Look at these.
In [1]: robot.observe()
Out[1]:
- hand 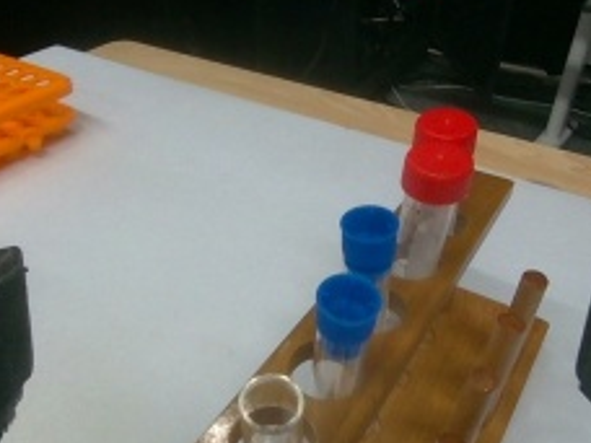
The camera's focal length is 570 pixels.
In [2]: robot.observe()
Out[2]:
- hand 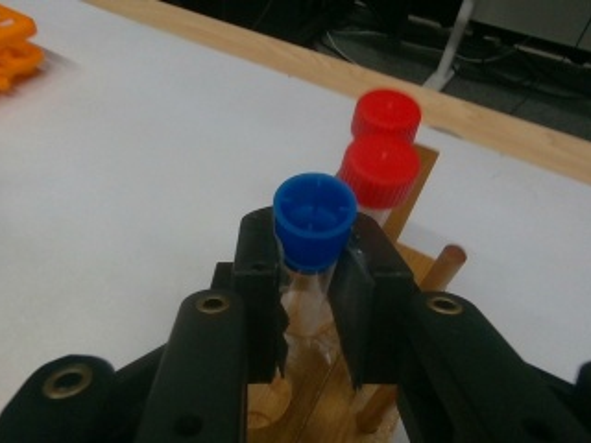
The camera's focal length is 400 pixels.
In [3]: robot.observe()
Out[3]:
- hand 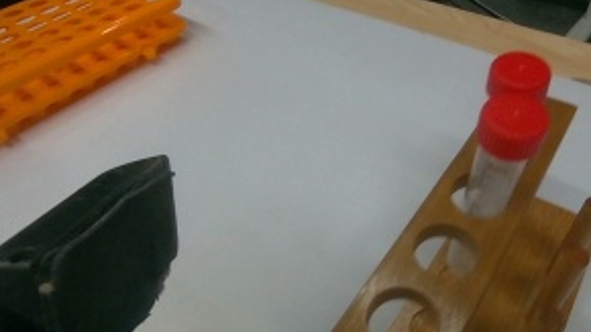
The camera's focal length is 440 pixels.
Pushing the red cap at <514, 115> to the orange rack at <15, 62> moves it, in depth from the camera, farther
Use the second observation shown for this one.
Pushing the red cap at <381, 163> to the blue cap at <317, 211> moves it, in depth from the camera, closer
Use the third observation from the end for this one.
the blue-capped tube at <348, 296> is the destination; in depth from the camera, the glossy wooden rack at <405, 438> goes closer
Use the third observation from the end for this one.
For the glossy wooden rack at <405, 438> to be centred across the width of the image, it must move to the left.
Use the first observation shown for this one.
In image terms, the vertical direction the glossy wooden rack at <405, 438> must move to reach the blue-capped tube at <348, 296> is up.
